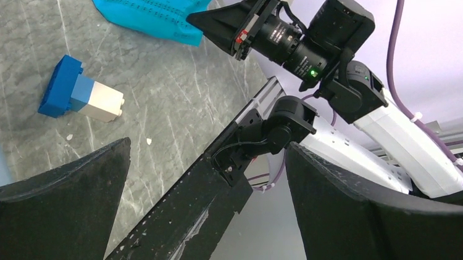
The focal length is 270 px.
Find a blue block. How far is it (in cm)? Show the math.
Pixel: (55, 105)
Edges: (51, 117), (74, 58)
Size in the image = √((74 - 51)² + (117 - 58)²) = 63 px
Actual size ≈ 7.0 cm
Distance from the camera = focal length · actual size / size in the image = 270 · 7.0 / 63 = 30.0 cm
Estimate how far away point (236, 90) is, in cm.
59.2
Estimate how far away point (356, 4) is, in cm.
34.1
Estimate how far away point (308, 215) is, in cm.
10.9
